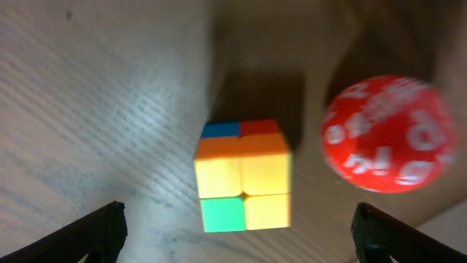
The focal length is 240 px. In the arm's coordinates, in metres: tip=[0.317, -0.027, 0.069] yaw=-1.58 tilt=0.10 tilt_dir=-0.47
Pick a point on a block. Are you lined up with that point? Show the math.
Block: at (222, 210)
Where the gripper would land: (230, 175)
Error right in the image ≈ -0.005 m
Error up in the image ≈ -0.023 m
Image right, in the arm's axes = (cos(yaw), sin(yaw)) = (cos(-1.58), sin(-1.58)) = (-0.009, -1.000)
Image up, in the arm's axes = (-sin(yaw), cos(yaw)) = (1.000, -0.009)
Move = error right × image right + error up × image up = -0.005 × (-0.009, -1.000) + (-0.023) × (1.000, -0.009) = (-0.023, 0.005) m
Target = tip + move = (0.317, -0.027) + (-0.023, 0.005) = (0.294, -0.022) m
Length of the move = √((-0.023)² + 0.005²) = 0.024 m
Lined up (within 0.02 m)? 0.024 ≥ 0.02, so no
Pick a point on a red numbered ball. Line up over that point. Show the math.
Red numbered ball: at (388, 132)
Where the gripper would land: (230, 175)
Error right in the image ≈ 0.072 m
Error up in the image ≈ 0.028 m
Image right, in the arm's axes = (cos(yaw), sin(yaw)) = (cos(-1.58), sin(-1.58)) = (-0.009, -1.000)
Image up, in the arm's axes = (-sin(yaw), cos(yaw)) = (1.000, -0.009)
Move = error right × image right + error up × image up = 0.072 × (-0.009, -1.000) + 0.028 × (1.000, -0.009) = (0.027, -0.072) m
Target = tip + move = (0.317, -0.027) + (0.027, -0.072) = (0.344, -0.099) m
Length of the move = √(0.027² + (-0.072)²) = 0.077 m
Already lined up (within 0.02 m)? 0.077 ≥ 0.02, so no
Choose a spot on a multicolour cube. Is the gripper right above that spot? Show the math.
Multicolour cube: at (244, 154)
Where the gripper would land: (230, 175)
Error right in the image ≈ 0.007 m
Error up in the image ≈ 0.012 m
Image right, in the arm's axes = (cos(yaw), sin(yaw)) = (cos(-1.58), sin(-1.58)) = (-0.009, -1.000)
Image up, in the arm's axes = (-sin(yaw), cos(yaw)) = (1.000, -0.009)
Move = error right × image right + error up × image up = 0.007 × (-0.009, -1.000) + 0.012 × (1.000, -0.009) = (0.012, -0.007) m
Target = tip + move = (0.317, -0.027) + (0.012, -0.007) = (0.329, -0.034) m
Length of the move = √(0.012² + (-0.007)²) = 0.014 m
Lined up (within 0.02 m)? 0.014 < 0.02, so yes
